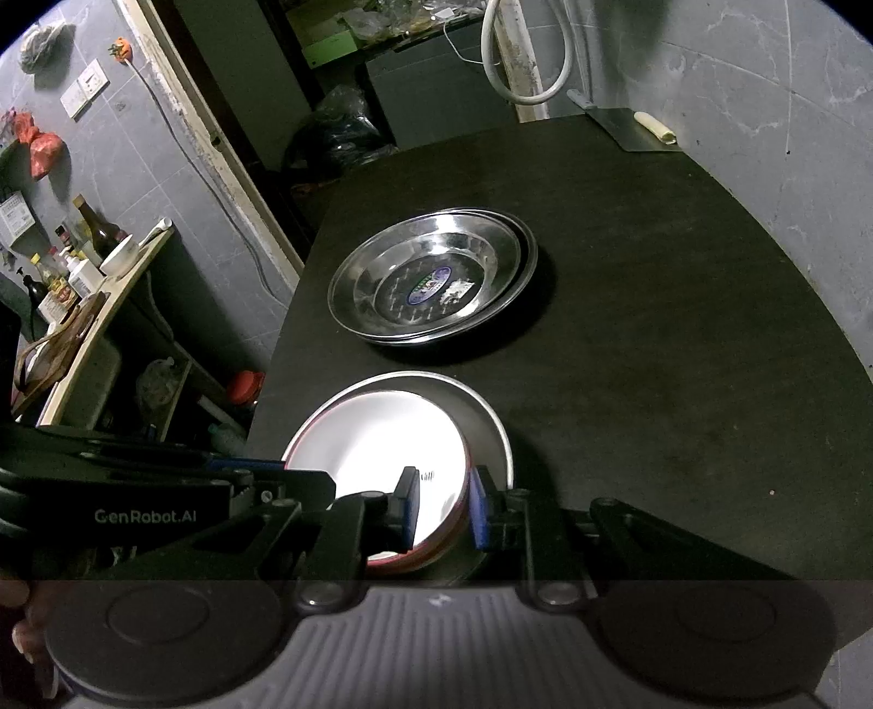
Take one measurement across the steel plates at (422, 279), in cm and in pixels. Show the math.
True size: about 16.4 cm
Opposite edges: (330, 309), (535, 243)
Size in pixels = sqrt((535 - 330)^2 + (309 - 243)^2) = 215 px
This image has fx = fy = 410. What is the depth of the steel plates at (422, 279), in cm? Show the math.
Distance = focal length * true size / size in pixels = 410 * 16.4 / 215 = 31.3 cm
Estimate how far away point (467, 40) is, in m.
0.842
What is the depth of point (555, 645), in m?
0.043
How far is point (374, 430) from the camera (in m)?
0.185
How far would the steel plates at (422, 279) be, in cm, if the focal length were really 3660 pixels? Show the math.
Distance = focal length * true size / size in pixels = 3660 * 16.4 / 215 = 279.2 cm
